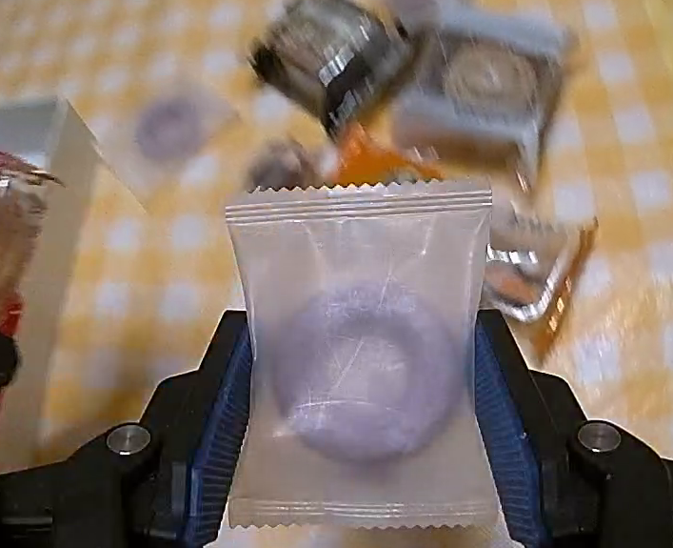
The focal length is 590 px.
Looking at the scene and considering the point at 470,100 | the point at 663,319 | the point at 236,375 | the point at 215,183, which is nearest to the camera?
the point at 236,375

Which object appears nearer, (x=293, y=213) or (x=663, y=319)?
(x=293, y=213)

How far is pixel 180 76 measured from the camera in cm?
34.8

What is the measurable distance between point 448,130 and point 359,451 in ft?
0.624

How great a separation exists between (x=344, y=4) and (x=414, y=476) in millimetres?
269

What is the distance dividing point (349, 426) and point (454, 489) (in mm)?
26

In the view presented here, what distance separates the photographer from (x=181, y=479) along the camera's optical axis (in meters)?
0.076

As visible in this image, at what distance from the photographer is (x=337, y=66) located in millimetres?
291

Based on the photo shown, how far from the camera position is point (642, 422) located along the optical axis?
0.710ft

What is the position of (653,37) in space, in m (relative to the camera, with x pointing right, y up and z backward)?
(0.182, 0.128, -0.278)

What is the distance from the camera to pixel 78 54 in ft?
1.250

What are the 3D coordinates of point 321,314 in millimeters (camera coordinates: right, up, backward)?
(-3, -8, -117)

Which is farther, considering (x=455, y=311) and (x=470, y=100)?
(x=470, y=100)

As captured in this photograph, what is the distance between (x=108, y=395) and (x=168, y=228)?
0.097 meters

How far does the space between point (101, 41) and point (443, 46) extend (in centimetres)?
25.7

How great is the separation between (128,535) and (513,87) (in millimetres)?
254

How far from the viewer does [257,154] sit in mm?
315

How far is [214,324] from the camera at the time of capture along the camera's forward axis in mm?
285

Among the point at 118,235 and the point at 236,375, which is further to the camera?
the point at 118,235

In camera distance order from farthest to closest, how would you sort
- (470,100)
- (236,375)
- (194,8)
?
(194,8) > (470,100) > (236,375)

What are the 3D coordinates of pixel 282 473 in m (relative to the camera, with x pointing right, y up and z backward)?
(-0.011, -0.042, -0.117)

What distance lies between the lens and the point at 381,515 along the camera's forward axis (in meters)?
0.116

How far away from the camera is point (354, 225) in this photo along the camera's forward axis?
120mm
